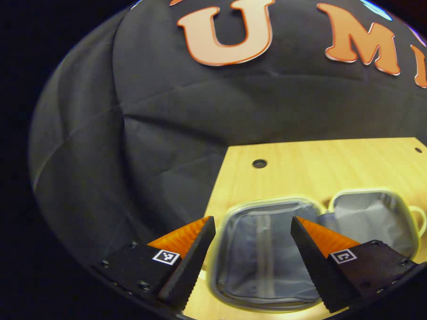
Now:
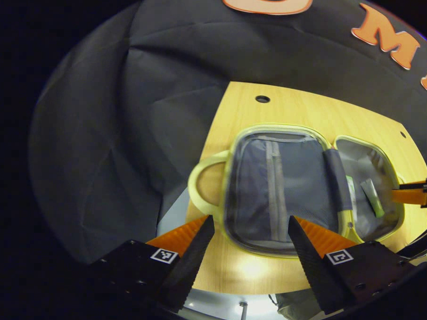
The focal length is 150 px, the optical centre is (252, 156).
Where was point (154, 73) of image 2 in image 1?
[153, 145]
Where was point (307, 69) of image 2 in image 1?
[301, 117]
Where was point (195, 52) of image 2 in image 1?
[186, 121]
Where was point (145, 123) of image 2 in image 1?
[155, 194]
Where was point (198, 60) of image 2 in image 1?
[192, 129]
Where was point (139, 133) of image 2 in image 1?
[150, 203]
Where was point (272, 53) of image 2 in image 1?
[260, 109]
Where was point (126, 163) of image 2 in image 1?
[140, 230]
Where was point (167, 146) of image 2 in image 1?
[180, 215]
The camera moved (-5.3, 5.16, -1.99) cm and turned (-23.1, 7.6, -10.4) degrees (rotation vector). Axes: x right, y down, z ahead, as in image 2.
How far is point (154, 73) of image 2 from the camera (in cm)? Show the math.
Match in image 1: (153, 145)
Lens distortion: too large to triangulate
Depth: about 42.7 cm
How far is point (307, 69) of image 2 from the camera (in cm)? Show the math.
Match in image 1: (301, 117)
Lens distortion: too large to triangulate
Depth: about 48.2 cm
